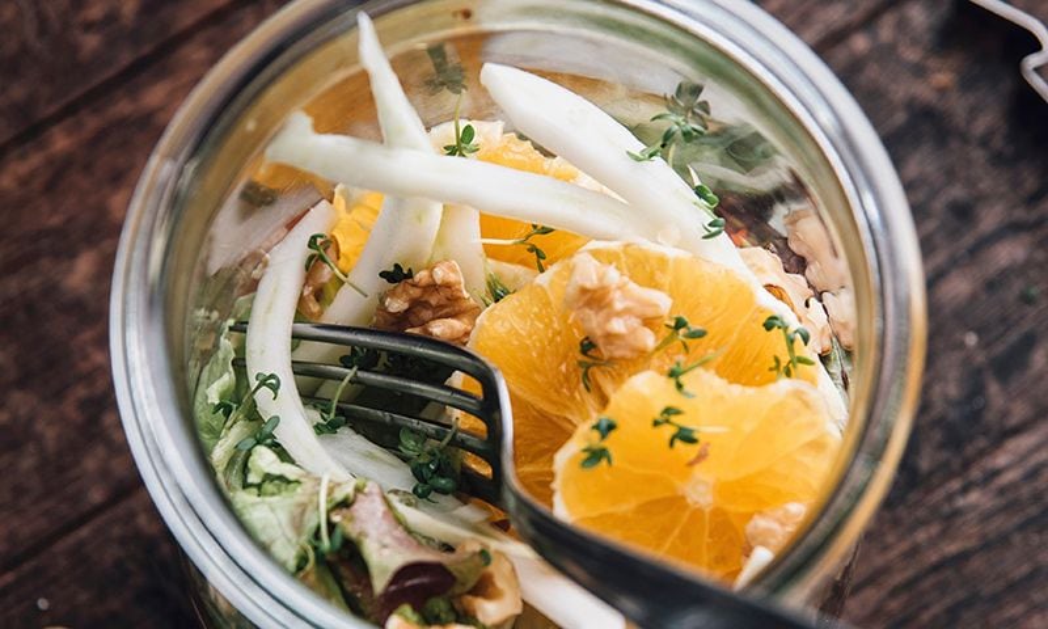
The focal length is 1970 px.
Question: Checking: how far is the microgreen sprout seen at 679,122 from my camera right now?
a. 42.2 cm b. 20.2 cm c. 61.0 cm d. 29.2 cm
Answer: d

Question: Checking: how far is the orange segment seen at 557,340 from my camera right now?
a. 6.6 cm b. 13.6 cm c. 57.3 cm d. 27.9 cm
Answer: d

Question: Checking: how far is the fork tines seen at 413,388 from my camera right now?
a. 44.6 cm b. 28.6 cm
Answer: b

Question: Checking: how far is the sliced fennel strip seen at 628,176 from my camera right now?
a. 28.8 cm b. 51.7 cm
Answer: a

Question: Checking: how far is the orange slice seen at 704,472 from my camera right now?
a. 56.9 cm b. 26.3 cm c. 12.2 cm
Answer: b

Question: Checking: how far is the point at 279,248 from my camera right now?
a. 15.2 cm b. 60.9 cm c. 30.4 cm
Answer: c

